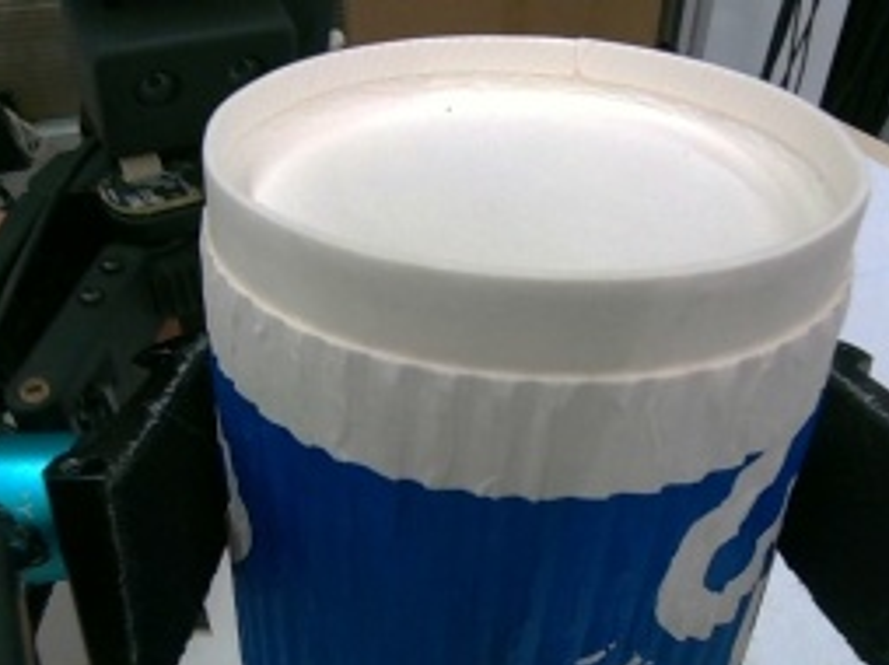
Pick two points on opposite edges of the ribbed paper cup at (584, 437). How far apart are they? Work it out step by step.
True size ≈ 5.9 cm
Edges: (222, 437), (806, 437)
Apparent size = 806 - 222 = 584 px
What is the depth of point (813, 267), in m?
0.06
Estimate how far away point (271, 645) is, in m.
0.09
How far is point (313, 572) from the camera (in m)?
0.08
